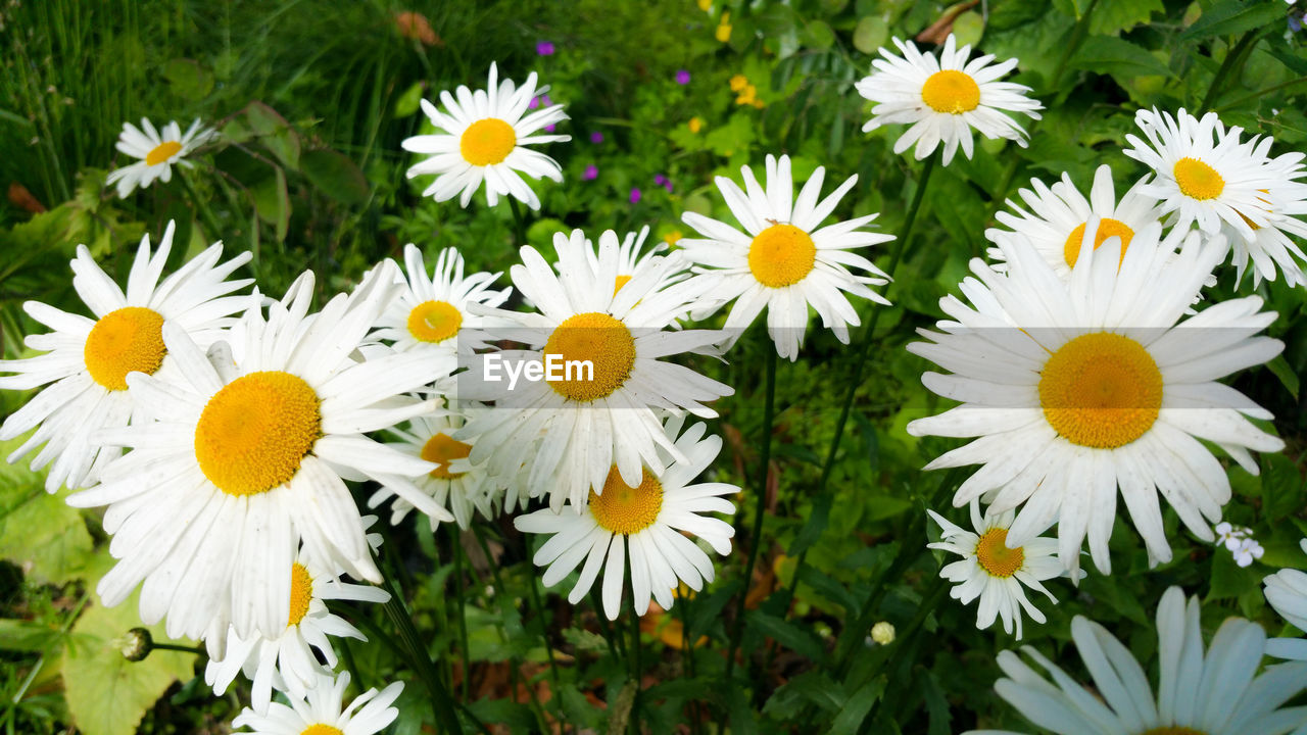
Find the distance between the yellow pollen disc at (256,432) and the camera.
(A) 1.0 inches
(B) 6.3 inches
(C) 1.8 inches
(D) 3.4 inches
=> B
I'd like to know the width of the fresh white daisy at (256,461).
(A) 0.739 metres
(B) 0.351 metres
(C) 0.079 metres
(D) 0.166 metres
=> C
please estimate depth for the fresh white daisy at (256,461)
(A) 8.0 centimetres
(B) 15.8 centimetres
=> B
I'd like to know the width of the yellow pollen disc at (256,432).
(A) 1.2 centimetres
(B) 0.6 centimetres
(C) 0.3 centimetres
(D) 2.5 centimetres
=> D
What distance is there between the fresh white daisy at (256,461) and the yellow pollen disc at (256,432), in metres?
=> 0.006 metres.
